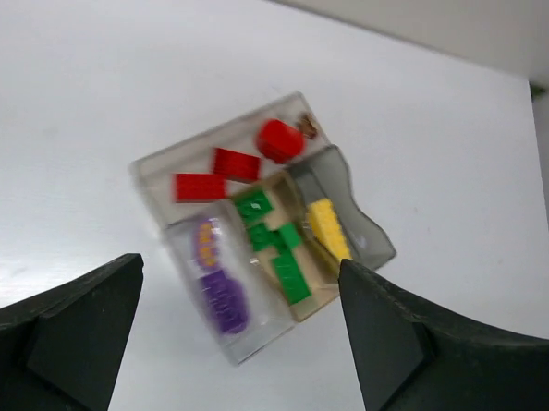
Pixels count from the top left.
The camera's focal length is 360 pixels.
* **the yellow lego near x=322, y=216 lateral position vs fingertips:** Right: 9 cm
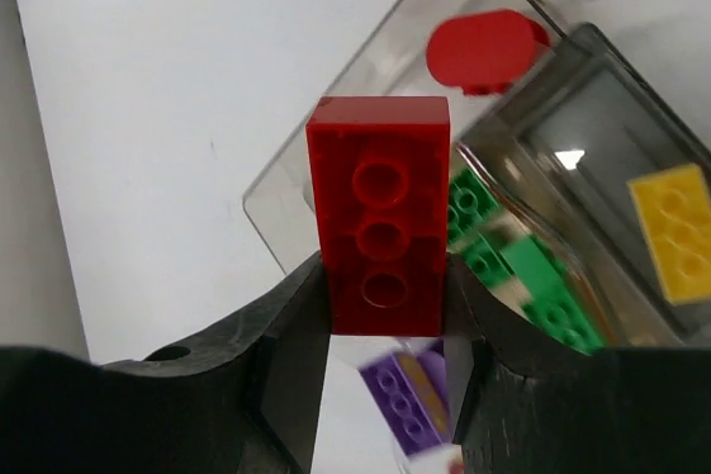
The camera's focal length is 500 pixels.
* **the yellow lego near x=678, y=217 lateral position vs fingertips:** Right: 14 cm
